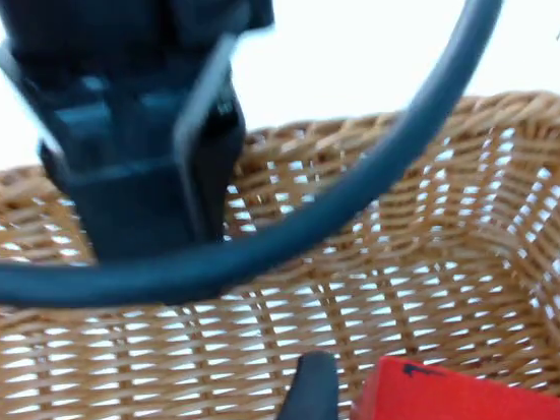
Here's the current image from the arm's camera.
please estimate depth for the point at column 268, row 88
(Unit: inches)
22 in
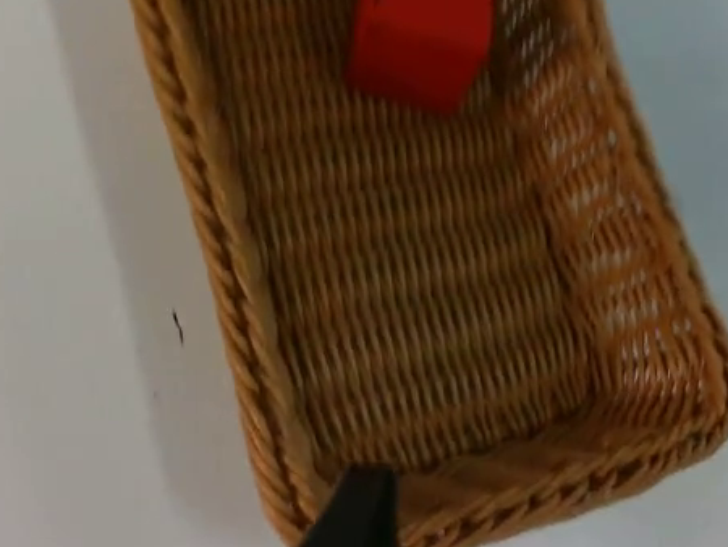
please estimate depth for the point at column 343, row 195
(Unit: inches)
16 in
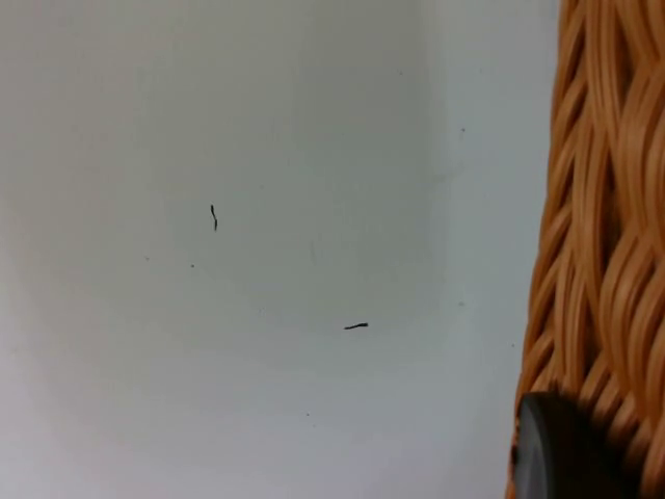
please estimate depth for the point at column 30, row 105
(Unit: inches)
12 in
